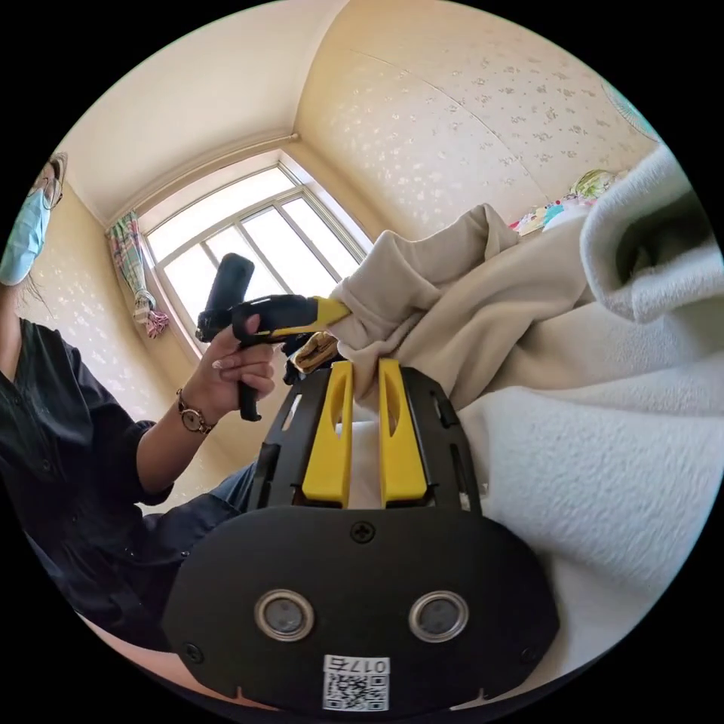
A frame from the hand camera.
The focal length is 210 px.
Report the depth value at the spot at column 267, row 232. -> approx. 2.0 metres
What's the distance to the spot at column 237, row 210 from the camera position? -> approx. 1.8 metres
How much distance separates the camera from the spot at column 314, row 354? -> approx. 0.7 metres
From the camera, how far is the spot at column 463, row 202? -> approx. 1.4 metres
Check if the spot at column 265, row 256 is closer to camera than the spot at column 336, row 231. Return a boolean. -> true
